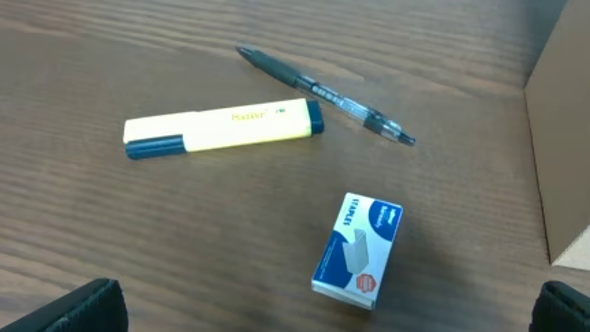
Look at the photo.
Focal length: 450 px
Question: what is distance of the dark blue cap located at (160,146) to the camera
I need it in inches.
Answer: Depth: 10.1 inches.

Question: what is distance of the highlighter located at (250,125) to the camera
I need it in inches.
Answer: Depth: 10.4 inches.

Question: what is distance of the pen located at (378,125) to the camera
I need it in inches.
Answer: Depth: 10.9 inches.

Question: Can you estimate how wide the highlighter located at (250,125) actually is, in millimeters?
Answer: Around 23 millimeters, I'd say.

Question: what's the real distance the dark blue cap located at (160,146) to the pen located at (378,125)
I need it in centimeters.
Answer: About 13.1 centimeters.

